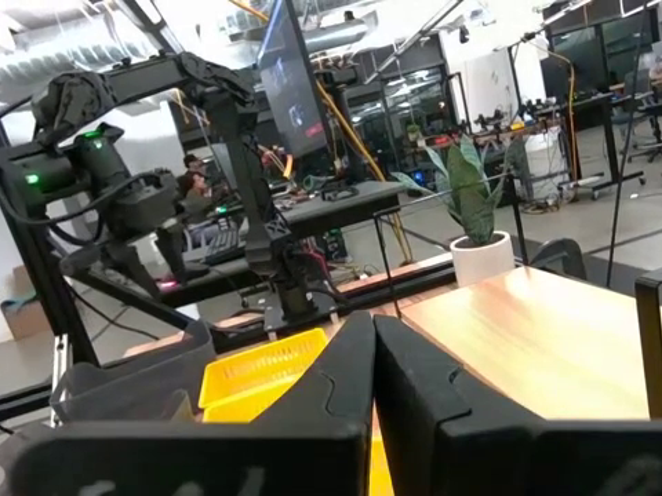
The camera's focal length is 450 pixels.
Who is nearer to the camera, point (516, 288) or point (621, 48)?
Point (516, 288)
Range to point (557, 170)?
About 383.6 cm
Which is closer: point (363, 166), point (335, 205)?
Point (335, 205)
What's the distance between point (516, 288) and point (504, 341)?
About 14.0 cm
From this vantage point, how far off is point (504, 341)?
About 49.4 cm
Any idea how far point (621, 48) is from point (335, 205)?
About 391.6 cm
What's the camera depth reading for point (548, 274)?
About 63.4 cm
